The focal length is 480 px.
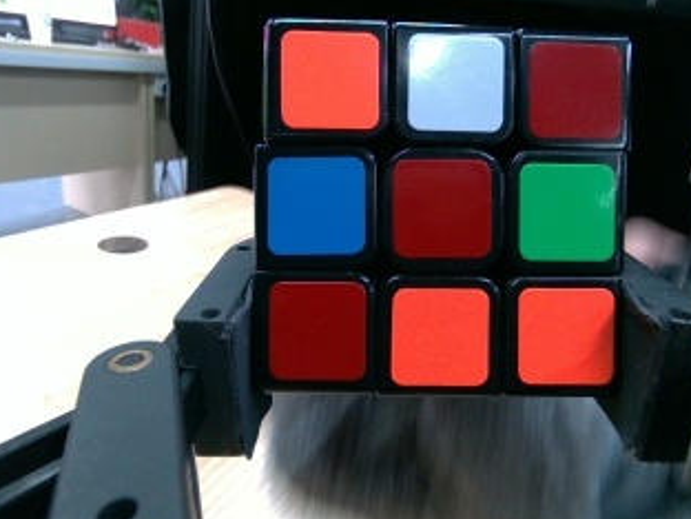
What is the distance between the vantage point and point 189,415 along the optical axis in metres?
0.074

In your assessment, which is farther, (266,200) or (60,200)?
(60,200)

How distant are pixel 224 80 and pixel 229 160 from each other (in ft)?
0.775

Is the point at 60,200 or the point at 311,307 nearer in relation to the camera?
the point at 311,307

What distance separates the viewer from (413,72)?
0.080 metres

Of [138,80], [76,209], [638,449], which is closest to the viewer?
[638,449]

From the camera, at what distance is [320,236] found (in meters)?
0.083

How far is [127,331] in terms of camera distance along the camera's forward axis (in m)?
0.377

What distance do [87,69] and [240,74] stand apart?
0.496 meters

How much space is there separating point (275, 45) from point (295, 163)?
0.020 metres

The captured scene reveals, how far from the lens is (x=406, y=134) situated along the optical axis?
0.265 feet

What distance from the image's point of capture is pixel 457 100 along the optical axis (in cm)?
8.0

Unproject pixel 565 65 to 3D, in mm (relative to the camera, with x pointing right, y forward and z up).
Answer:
(37, 79, 33)

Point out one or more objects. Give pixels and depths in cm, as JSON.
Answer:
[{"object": "scrambled puzzle cube", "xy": [446, 207], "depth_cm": 8.1}]

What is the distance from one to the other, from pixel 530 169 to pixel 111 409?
73 mm

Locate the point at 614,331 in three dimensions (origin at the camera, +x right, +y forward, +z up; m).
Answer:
(0.047, 0.081, -0.013)

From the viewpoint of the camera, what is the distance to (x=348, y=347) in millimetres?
84

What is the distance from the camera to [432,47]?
0.261 feet
